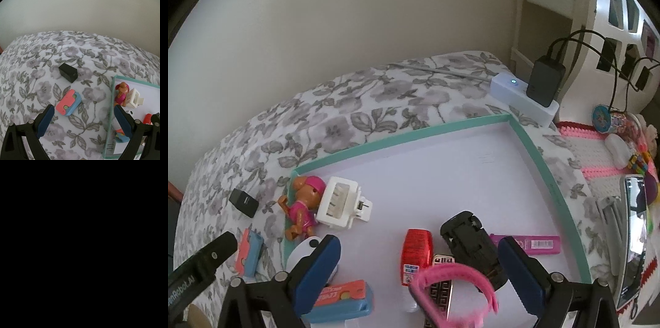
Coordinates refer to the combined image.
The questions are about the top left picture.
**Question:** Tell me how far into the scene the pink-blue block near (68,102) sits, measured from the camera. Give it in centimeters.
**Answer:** 18.6 centimeters

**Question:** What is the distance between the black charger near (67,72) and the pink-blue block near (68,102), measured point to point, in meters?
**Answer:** 0.078 meters

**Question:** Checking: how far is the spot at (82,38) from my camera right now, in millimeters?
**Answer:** 351 millimeters

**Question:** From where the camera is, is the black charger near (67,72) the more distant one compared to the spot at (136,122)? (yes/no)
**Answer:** yes

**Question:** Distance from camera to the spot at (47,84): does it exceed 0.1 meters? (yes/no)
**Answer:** yes

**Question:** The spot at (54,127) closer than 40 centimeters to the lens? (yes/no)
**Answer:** yes

